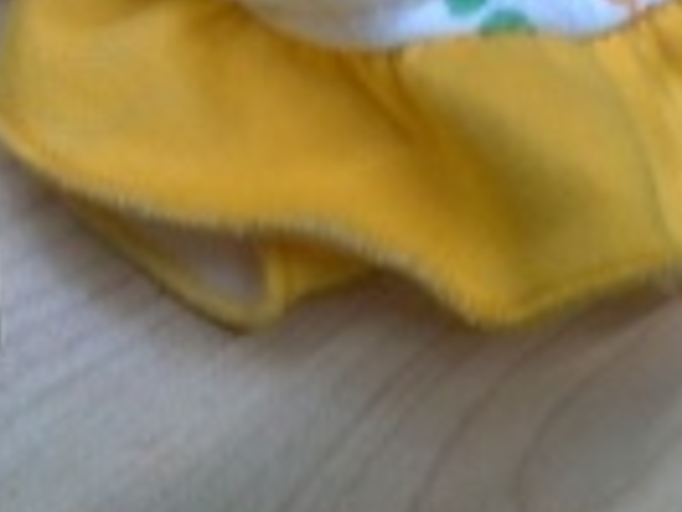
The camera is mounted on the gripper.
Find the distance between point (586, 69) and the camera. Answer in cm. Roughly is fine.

Roughly 13 centimeters from the viewpoint.

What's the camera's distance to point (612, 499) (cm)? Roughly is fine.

It's 14 centimeters away.

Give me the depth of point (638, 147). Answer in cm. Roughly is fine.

Roughly 12 centimeters.

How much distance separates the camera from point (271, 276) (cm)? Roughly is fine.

Roughly 13 centimeters from the viewpoint.

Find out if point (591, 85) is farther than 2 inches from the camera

Yes.

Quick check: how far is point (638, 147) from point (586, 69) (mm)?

13 millimeters or so.

